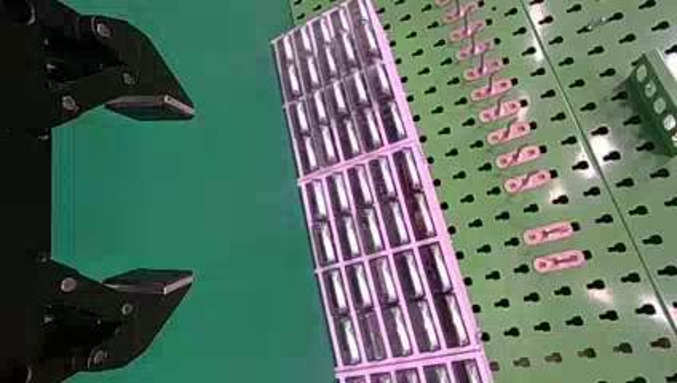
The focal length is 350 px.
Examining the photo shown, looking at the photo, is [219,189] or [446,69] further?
[446,69]

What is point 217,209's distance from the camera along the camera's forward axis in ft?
1.479

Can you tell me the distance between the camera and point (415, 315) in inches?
20.50

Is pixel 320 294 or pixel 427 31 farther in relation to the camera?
pixel 427 31

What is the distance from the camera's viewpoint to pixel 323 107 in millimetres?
636

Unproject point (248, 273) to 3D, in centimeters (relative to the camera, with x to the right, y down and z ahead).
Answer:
(-12.2, 10.5, 45.9)

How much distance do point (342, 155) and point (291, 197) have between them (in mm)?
117

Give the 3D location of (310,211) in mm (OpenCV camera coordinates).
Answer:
(-53, 30, 618)

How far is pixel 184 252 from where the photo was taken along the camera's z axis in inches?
15.16

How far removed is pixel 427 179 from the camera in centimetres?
61.4

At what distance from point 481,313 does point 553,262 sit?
15.3 centimetres

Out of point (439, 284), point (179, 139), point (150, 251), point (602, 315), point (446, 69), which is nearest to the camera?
point (150, 251)

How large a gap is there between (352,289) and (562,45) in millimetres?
609

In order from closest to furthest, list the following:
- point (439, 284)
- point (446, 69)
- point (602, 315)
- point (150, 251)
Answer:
point (150, 251) < point (439, 284) < point (602, 315) < point (446, 69)

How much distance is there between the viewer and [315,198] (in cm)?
61.9

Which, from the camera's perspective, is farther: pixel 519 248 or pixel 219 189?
pixel 519 248

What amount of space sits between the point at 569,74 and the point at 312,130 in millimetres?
495

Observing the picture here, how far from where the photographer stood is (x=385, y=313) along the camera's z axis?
536mm

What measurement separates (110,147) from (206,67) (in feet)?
0.749

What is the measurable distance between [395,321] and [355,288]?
0.264 feet

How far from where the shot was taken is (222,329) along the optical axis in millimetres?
395

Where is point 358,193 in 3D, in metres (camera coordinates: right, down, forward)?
(0.031, -0.001, 0.590)

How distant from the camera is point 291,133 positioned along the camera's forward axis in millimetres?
665
